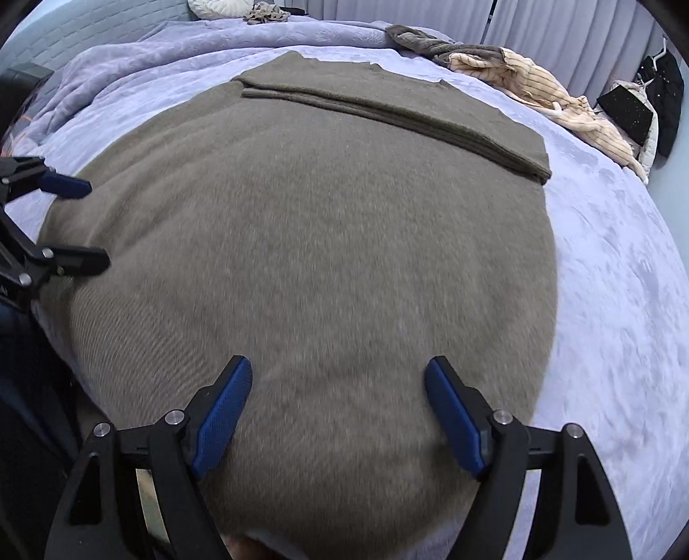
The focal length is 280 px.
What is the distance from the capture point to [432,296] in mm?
128

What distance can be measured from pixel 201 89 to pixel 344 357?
0.422m

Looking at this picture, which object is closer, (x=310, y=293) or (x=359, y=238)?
(x=310, y=293)

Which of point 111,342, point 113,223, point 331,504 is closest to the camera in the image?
point 331,504

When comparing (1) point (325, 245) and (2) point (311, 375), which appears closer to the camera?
(2) point (311, 375)

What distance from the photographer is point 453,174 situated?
0.200 meters

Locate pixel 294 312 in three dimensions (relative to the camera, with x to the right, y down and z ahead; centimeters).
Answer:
(-2.2, 1.4, 11.8)

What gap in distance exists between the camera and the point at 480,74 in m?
0.470

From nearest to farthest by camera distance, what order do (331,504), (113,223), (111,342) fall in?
(331,504) < (111,342) < (113,223)

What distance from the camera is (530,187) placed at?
21.1 centimetres

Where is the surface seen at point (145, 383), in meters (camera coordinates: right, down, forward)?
(-0.086, 0.044, 0.092)

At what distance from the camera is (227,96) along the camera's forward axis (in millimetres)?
268

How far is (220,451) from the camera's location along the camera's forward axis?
0.068m

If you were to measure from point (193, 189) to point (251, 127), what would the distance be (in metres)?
0.102

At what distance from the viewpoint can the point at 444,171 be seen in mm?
200

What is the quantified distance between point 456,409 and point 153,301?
138mm

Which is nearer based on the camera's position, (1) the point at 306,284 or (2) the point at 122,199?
(1) the point at 306,284

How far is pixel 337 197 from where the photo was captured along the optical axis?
0.162 meters

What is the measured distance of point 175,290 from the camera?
117mm

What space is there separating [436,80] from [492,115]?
148 millimetres

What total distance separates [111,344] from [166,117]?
0.262 m

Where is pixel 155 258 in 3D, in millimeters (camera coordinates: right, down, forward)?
(-103, -13, 126)

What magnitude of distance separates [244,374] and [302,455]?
0.037m
